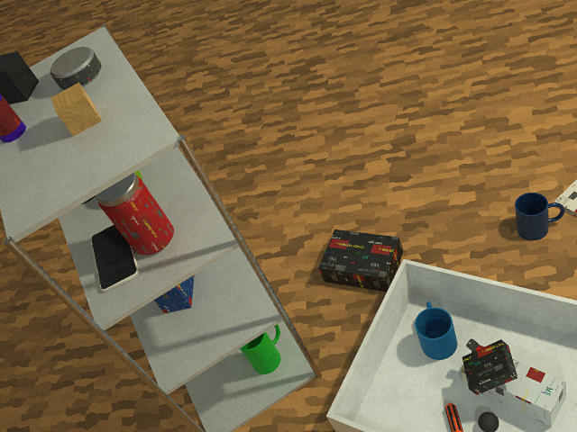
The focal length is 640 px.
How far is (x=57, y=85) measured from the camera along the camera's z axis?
1160mm

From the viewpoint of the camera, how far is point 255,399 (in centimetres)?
147.1

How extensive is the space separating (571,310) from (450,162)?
603 millimetres

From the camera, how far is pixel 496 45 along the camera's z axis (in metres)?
2.036

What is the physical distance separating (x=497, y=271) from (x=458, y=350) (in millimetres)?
226

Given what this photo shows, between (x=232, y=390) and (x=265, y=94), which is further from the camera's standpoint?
(x=265, y=94)

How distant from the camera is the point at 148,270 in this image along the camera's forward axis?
1.138 meters

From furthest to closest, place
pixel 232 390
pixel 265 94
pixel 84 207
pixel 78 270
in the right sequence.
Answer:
pixel 265 94, pixel 232 390, pixel 84 207, pixel 78 270

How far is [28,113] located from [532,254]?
1.127m

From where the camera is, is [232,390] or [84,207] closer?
[84,207]

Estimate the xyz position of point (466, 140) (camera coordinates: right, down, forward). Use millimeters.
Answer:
(500, -211, 1808)

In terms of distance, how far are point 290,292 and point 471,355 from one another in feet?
1.723

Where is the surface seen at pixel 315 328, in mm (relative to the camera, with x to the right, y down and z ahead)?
(67, 272, 1558)

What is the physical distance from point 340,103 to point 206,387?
1.018 m

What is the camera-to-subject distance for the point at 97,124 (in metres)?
1.032

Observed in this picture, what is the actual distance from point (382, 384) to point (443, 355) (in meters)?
0.146

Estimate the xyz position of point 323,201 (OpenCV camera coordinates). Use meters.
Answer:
(0.098, -0.042, 1.826)

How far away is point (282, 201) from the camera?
6.157ft

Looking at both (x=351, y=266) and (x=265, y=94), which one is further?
(x=265, y=94)

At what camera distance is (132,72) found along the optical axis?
1.106 m

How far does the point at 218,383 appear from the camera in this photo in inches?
60.16

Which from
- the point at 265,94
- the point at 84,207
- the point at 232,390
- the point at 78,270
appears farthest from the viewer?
the point at 265,94

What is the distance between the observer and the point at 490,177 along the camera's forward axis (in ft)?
5.559
